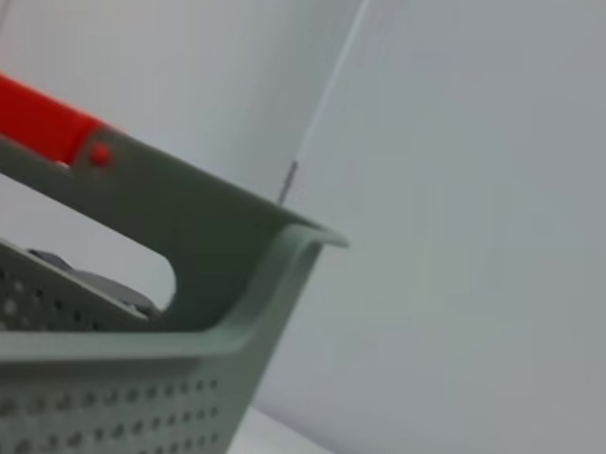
Report the depth value at point (403, 80). Give it in inches. -> About 34.2in
distance from point (109, 44) to point (332, 337) (inches)? -> About 14.0in
Distance of point (282, 277) from the lens (inches)? -> About 12.0in
Point (403, 80) and point (194, 430): distance (inches)? -> About 23.4in
